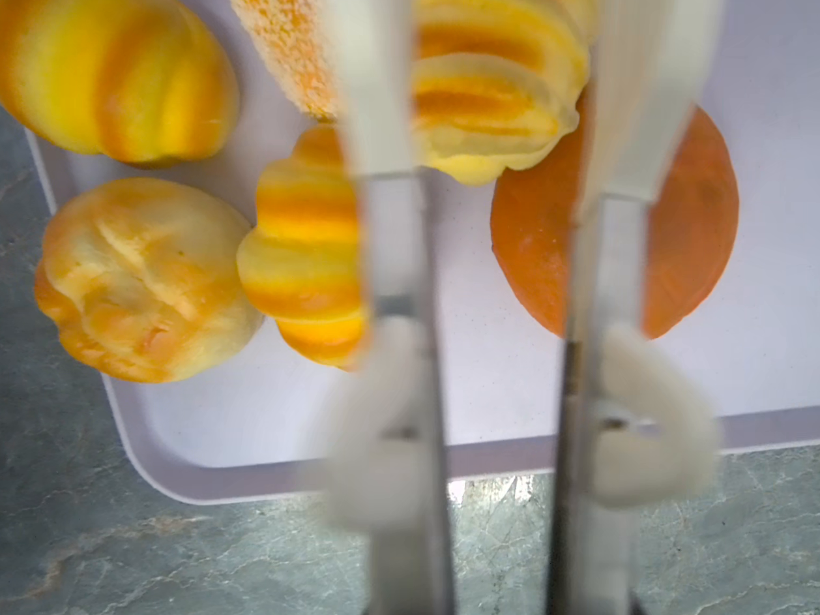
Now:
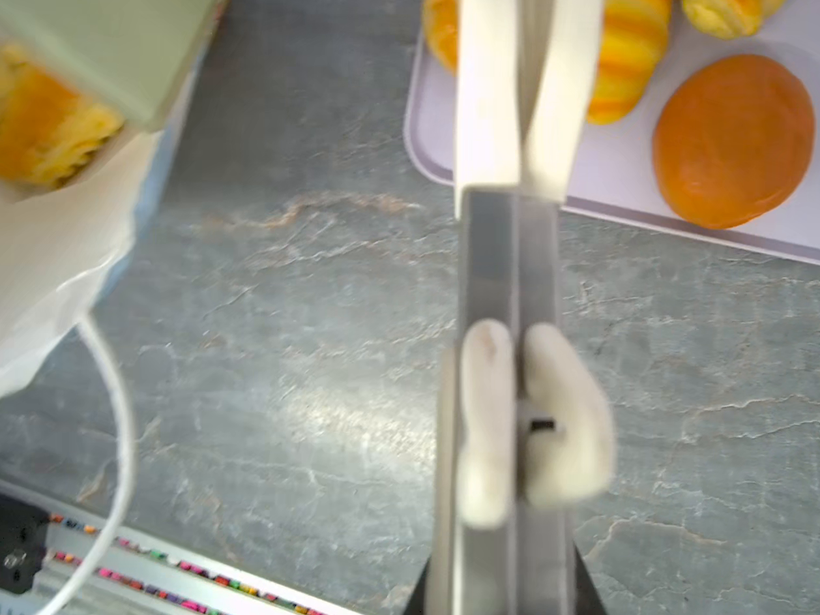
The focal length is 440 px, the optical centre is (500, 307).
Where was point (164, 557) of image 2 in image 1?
out of view
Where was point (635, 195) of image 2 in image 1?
[471, 423]
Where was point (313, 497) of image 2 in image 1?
out of view
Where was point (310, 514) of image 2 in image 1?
out of view
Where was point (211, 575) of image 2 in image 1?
out of view
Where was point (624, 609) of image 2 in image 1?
out of view
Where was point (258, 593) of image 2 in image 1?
out of view
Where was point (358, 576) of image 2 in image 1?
out of view
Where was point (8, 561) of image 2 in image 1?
out of view
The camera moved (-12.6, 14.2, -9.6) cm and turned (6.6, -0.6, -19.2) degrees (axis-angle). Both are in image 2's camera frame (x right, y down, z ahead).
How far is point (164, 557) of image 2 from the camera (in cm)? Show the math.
Match in image 1: out of view, so can't triangulate
Depth ≈ 36.7 cm
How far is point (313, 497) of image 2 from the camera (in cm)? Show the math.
Match in image 1: out of view, so can't triangulate
Depth ≈ 34.7 cm
